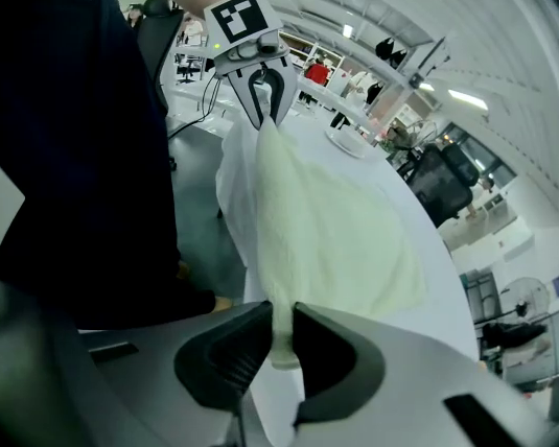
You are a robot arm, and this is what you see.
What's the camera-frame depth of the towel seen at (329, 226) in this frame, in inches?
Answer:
8.2 inches
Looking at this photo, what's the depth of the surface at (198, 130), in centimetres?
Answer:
139.4 centimetres
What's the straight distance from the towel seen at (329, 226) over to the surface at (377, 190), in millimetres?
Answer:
267 millimetres
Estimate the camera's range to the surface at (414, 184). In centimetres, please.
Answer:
90.2 centimetres
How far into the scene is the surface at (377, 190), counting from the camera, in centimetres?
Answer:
37.2 centimetres
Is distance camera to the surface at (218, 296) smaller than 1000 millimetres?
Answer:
Yes
